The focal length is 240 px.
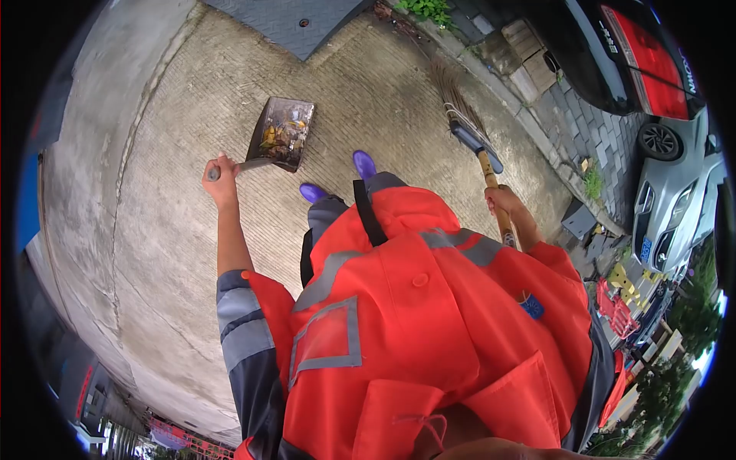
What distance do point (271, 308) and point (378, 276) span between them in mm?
171

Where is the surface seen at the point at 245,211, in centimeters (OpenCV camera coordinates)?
(-73.6, -15.0, 119.5)

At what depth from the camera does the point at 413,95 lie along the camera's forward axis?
100.9 centimetres

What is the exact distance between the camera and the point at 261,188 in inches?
45.00

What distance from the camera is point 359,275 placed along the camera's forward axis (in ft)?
0.795

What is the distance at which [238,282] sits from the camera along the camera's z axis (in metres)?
0.303

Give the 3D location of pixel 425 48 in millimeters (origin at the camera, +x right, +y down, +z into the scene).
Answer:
(254, -948, 880)

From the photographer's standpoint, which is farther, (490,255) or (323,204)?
(323,204)

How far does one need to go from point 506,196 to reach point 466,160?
0.869 meters

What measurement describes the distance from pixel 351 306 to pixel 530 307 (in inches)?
7.66

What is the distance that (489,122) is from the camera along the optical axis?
1115 millimetres

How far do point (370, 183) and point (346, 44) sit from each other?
720mm

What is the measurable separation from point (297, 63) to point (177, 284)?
1764mm

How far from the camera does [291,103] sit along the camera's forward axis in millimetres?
952

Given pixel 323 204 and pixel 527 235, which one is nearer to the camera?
pixel 527 235

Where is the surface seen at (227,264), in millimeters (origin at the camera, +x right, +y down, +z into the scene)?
(-232, 43, 319)

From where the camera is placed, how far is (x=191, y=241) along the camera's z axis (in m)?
1.177

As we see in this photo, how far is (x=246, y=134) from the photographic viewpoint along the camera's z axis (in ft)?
3.185

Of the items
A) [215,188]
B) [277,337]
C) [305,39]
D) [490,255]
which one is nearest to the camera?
[277,337]

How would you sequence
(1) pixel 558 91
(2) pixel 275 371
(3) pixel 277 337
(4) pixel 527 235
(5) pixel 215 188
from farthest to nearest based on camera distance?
(1) pixel 558 91
(4) pixel 527 235
(5) pixel 215 188
(3) pixel 277 337
(2) pixel 275 371

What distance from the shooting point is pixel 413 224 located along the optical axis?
17.24 inches

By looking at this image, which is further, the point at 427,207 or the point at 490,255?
the point at 427,207

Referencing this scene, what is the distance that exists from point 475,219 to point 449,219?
41.70 inches
